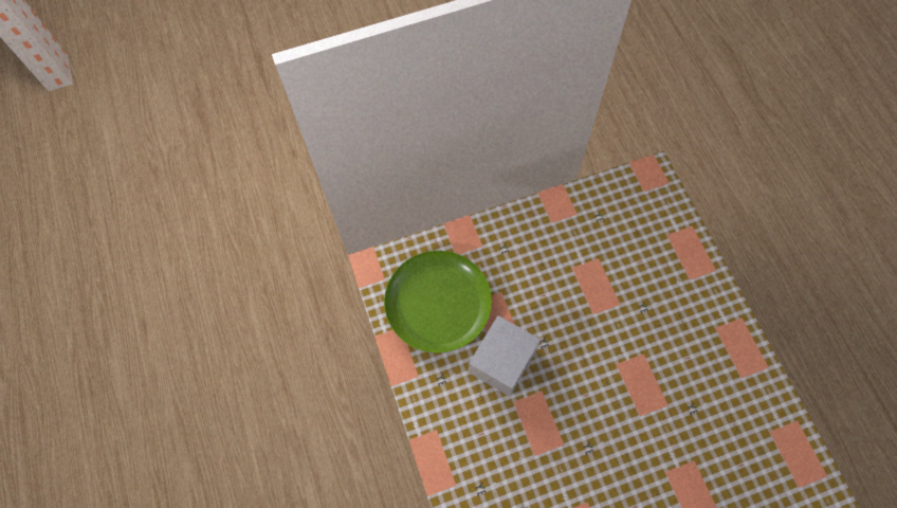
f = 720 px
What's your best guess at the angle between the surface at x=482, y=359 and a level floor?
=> 0 deg
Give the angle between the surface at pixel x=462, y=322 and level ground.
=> 0 deg
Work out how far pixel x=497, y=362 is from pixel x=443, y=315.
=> 143 mm
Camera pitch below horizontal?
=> 67 deg
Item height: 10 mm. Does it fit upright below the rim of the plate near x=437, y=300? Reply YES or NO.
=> YES
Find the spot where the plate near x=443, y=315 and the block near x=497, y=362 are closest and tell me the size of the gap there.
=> 14 mm
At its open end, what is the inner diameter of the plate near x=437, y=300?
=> 180 mm
